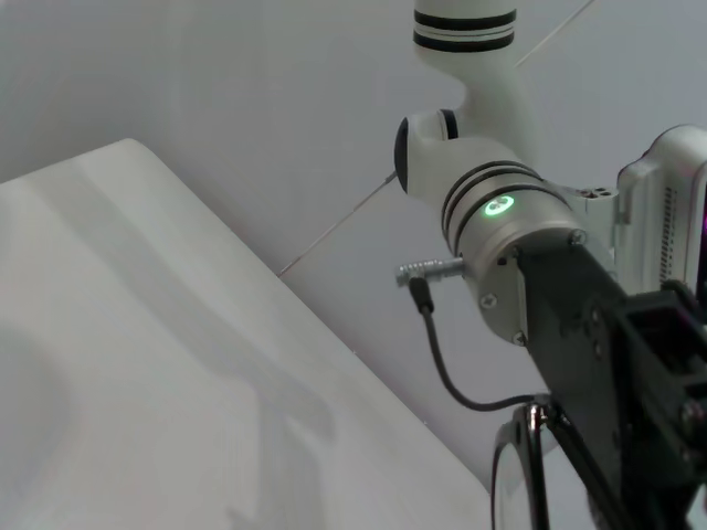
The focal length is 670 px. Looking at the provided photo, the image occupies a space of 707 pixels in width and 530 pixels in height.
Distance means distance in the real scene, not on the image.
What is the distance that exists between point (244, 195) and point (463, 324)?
0.895 ft

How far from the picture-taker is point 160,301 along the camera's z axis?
1.713ft

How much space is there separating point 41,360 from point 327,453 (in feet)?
0.835

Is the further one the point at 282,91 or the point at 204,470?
the point at 282,91

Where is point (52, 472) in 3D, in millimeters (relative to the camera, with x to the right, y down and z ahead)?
(-167, 111, 366)

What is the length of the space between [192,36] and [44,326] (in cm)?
31.5

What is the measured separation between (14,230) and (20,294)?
5.8 cm

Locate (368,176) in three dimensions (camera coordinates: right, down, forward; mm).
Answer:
(7, -91, 673)

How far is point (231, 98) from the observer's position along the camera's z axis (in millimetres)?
639

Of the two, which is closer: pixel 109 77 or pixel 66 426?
pixel 66 426

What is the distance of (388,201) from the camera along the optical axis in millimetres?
683

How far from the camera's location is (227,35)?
24.07 inches

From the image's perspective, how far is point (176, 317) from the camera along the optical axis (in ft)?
1.721

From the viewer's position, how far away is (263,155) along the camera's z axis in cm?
66.4

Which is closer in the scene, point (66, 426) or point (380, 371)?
point (66, 426)

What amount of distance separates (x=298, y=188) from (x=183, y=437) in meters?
0.308

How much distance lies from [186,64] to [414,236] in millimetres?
278

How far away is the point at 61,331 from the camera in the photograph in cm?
42.3

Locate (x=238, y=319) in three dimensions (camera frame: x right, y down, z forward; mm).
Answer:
(-111, 48, 602)

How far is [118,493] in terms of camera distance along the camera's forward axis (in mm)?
386

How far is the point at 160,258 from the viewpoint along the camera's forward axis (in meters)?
0.568
